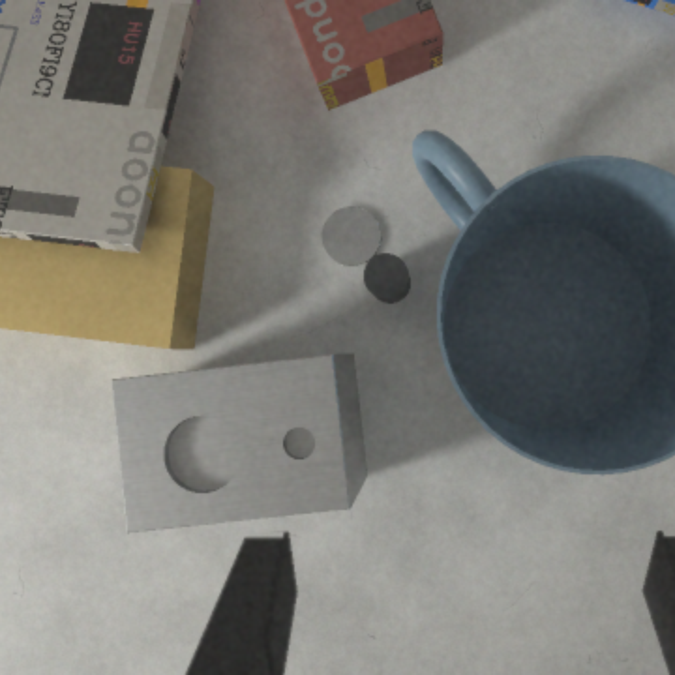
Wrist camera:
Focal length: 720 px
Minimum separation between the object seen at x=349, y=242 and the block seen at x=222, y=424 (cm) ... 4
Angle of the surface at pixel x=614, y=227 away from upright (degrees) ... 2
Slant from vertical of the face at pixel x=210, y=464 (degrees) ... 90
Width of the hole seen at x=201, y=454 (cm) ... 3
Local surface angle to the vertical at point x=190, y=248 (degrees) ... 1
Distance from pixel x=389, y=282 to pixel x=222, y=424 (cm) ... 8
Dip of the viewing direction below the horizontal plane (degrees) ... 82
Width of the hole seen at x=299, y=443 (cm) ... 1
